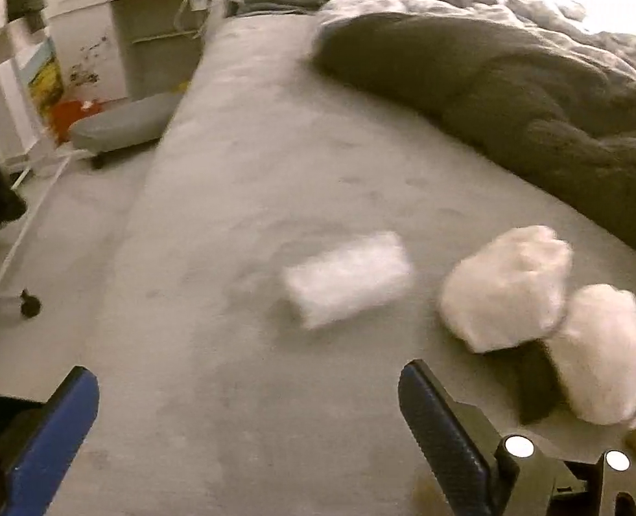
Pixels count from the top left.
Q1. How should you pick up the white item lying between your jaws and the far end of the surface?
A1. Close the jaws gently across its narrower side, since it looks soft and could get crushed.

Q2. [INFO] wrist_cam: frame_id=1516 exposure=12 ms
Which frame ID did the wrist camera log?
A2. Frame ID 1516

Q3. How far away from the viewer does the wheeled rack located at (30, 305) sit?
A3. The wheeled rack located at (30, 305) appears at a camera distance of 69.2 centimetres.

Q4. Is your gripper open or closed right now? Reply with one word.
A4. Open

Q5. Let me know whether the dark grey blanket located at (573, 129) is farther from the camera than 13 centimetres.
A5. yep

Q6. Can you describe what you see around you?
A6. I'm looking along a grey, bed-like surface with a white packet in the middle and some pale, rounded soft-looking items to the right. A dark, rumpled blanket lies along the upper right. On the left I can see the floor, a low grey padded piece, something red and part of a frame with a caster.

